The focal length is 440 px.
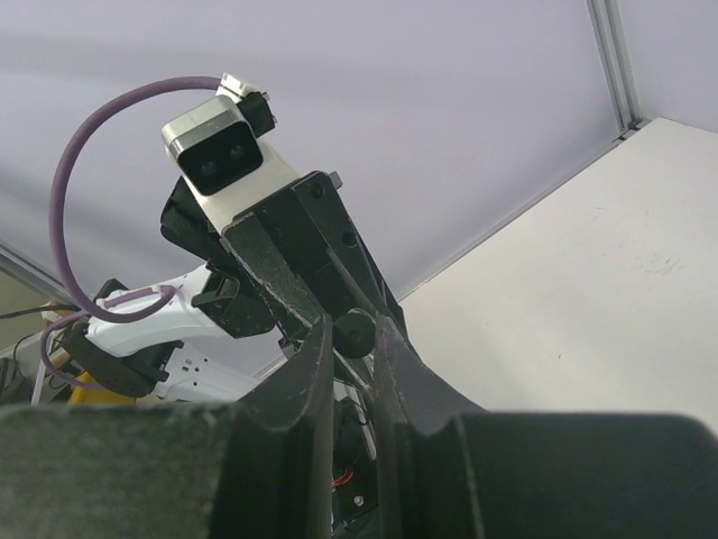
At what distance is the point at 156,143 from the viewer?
66.7 cm

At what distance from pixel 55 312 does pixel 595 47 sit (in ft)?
3.409

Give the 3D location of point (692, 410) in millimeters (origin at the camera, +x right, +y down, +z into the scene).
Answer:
(377, 153, 492)

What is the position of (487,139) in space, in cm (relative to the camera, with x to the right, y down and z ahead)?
(23.5, -25.1, 80.8)

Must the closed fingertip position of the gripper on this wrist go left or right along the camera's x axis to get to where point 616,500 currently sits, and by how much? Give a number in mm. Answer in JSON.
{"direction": "right", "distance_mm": 19}

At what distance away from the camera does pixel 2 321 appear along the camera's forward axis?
0.749 m

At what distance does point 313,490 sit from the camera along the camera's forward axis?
0.212 ft

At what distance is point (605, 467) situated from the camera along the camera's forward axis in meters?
0.031

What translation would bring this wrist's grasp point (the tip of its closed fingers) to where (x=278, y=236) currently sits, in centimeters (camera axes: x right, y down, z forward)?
(-4.3, -3.8, 8.6)

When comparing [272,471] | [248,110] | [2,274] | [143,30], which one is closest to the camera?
[272,471]

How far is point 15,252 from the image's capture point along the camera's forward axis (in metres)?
0.709

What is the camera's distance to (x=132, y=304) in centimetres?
43.5

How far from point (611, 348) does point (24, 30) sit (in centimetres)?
86.9

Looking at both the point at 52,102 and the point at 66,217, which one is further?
the point at 66,217

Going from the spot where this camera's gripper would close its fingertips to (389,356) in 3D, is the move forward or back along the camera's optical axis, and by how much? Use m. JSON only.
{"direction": "back", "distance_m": 0.044}

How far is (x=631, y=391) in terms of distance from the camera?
536mm

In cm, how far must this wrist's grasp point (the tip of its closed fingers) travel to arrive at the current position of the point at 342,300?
8.1

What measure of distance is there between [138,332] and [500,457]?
48.1cm

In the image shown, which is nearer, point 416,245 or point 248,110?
point 248,110

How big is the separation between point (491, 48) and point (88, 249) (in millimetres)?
755

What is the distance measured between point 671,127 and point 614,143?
101 millimetres

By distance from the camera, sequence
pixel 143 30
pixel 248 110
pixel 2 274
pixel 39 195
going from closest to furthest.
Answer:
pixel 248 110 → pixel 143 30 → pixel 39 195 → pixel 2 274

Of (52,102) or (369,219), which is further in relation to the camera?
(369,219)

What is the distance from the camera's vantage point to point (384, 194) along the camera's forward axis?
0.819 m

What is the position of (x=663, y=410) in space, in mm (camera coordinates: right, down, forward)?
(353, 157, 504)

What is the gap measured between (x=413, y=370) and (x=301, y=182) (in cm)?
16.6

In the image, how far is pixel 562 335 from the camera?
2.075 feet
